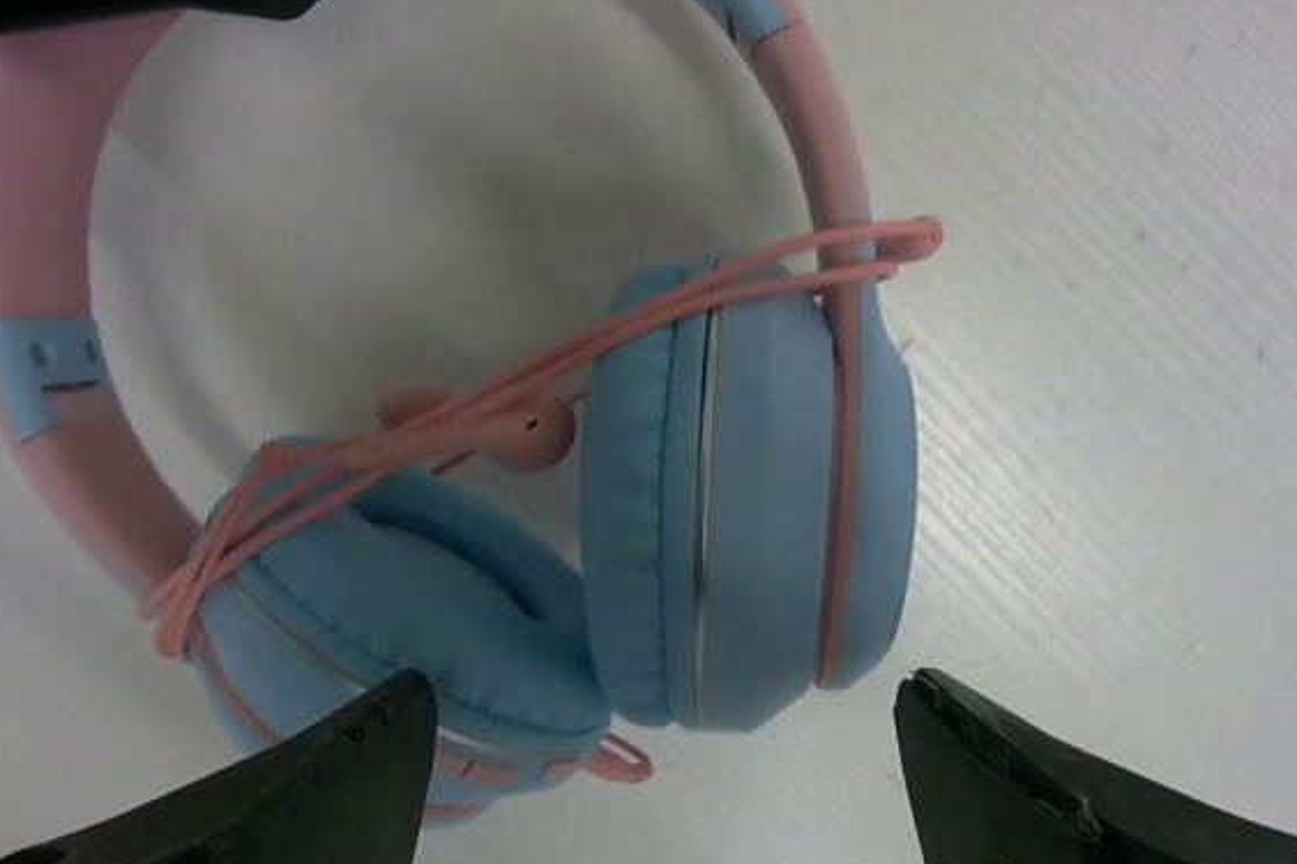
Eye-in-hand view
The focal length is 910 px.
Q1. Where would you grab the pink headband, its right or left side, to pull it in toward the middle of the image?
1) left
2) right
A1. 2

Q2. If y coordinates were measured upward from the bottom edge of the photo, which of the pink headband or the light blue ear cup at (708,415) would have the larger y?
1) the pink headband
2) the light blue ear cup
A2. 1

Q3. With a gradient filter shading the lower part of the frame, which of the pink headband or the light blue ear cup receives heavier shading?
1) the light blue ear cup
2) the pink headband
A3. 1

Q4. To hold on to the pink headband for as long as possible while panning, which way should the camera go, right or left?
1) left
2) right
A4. 1

